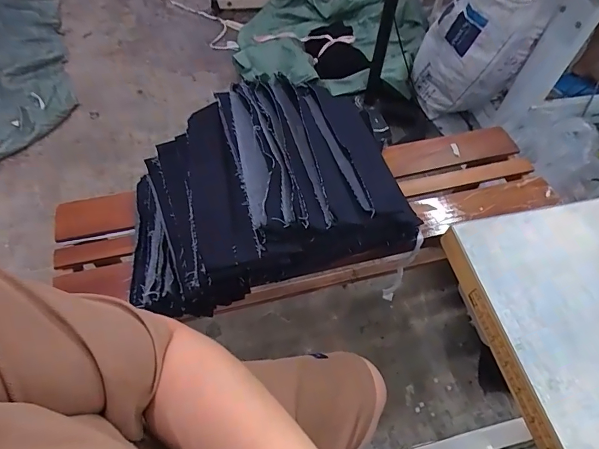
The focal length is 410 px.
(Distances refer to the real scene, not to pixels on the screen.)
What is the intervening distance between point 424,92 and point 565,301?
4.081ft

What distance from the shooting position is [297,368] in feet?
1.883

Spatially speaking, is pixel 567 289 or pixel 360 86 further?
pixel 360 86

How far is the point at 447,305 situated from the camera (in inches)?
46.92

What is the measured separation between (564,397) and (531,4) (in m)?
1.150

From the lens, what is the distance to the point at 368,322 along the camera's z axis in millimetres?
1154

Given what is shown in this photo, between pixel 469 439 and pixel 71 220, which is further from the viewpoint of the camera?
pixel 469 439

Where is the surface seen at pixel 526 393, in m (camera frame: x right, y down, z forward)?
(0.209, 0.156, 0.378)

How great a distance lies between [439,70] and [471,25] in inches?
7.81

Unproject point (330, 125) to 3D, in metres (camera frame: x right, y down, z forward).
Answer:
(0.053, -0.169, 0.698)

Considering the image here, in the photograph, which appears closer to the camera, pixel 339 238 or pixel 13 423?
pixel 13 423

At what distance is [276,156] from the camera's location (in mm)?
630

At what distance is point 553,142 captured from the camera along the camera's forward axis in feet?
3.996

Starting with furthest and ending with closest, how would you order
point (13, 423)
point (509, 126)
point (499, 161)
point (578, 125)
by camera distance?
point (509, 126), point (578, 125), point (499, 161), point (13, 423)

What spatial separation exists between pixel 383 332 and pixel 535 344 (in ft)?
2.540

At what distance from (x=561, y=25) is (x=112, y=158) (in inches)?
58.96

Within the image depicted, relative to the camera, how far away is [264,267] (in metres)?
0.600

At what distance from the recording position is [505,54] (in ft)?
4.137

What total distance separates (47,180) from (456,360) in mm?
1437

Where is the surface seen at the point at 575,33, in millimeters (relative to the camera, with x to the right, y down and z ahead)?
(745, -518, 1108)

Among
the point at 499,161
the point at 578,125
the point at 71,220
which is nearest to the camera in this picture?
the point at 71,220

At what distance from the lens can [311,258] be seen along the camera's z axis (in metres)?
0.635

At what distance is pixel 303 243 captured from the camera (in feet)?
1.962
